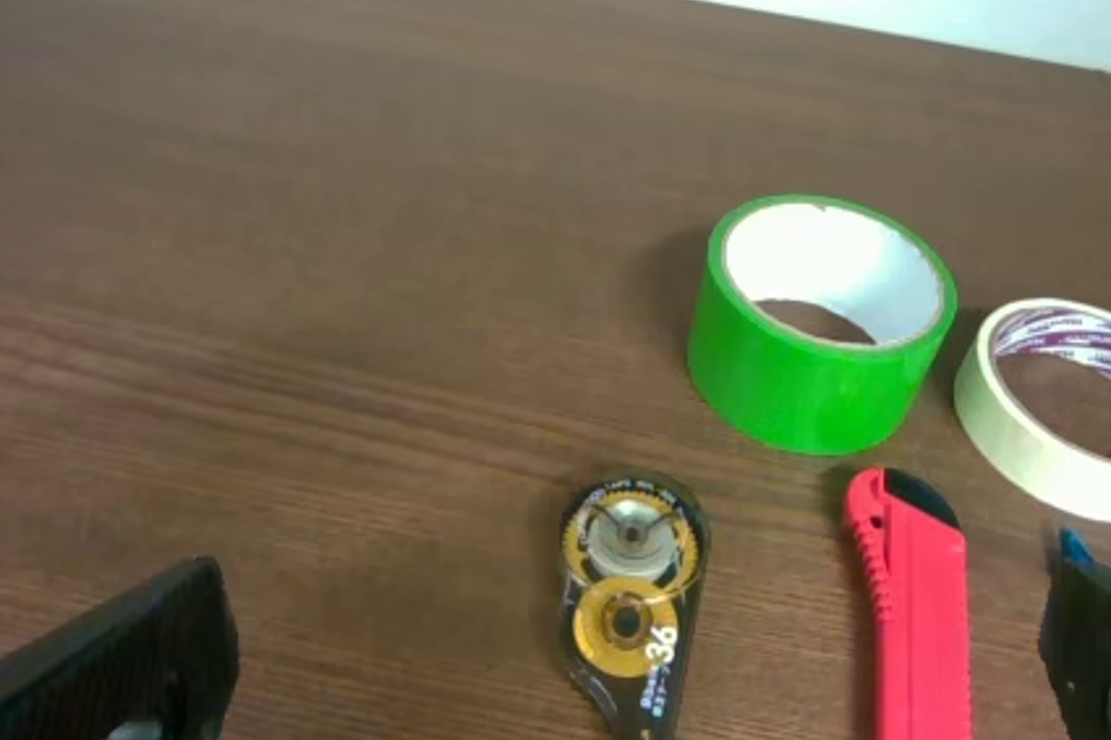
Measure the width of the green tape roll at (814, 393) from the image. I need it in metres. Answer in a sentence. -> A gripper closing on the green tape roll at (814, 393) needs an opening of about 0.079 m.
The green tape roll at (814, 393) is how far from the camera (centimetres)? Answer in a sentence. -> The camera sees the green tape roll at (814, 393) at a depth of 28.1 cm.
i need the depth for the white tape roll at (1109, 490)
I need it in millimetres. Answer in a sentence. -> The range from the camera to the white tape roll at (1109, 490) is 284 mm.
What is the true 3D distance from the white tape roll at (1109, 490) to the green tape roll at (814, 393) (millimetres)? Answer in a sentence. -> The white tape roll at (1109, 490) and the green tape roll at (814, 393) sit about 106 mm from each other.
